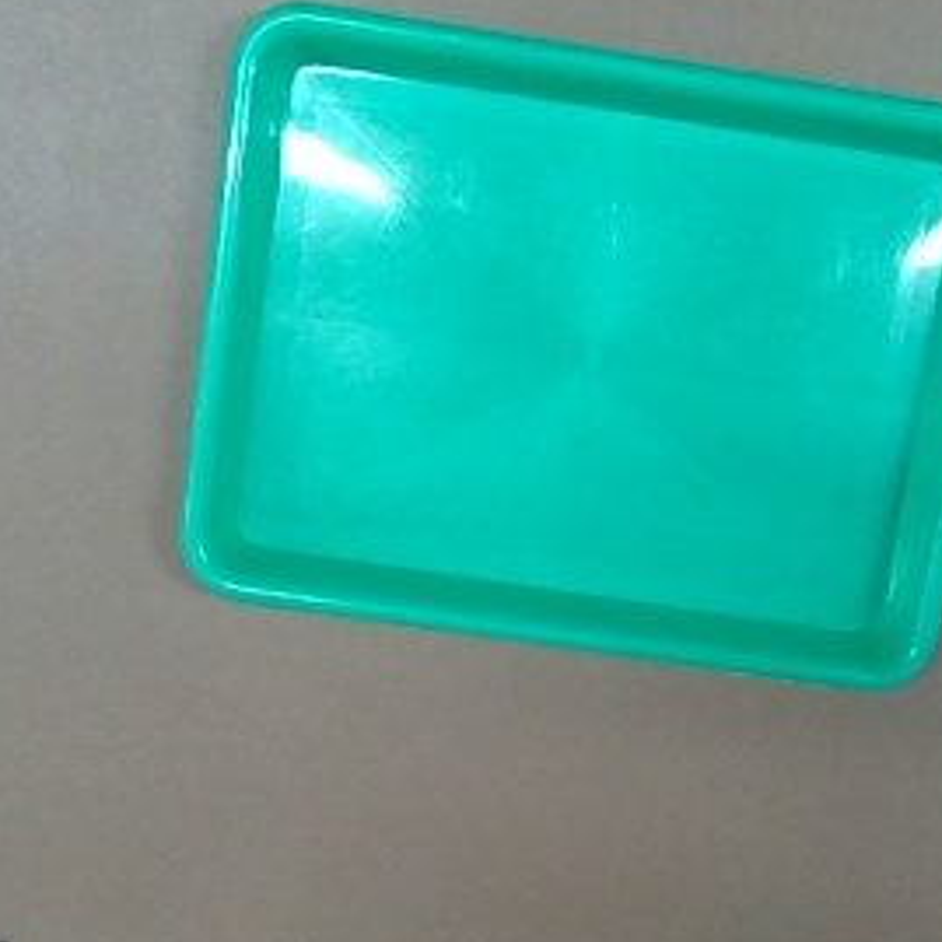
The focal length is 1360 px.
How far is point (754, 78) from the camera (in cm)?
56.1
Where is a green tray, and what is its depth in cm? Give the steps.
Pixel: (604, 351)
Edges: (554, 642), (641, 61)
Size in the image = √((641 - 554)² + (642 - 61)²) = 587 px
Actual size ≈ 25.1 cm
Distance = focal length · actual size / size in the image = 1360 · 25.1 / 587 = 58.2 cm
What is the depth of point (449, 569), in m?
0.62
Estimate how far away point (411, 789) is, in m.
0.64
